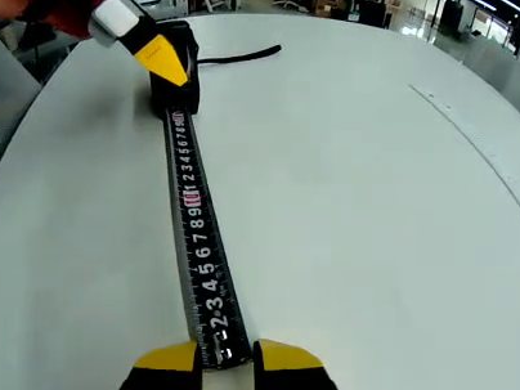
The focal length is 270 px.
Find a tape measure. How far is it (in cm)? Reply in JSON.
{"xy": [211, 306], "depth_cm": 12.8}
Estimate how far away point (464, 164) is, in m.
0.22
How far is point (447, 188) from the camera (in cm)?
19.8
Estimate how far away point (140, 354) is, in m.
0.12
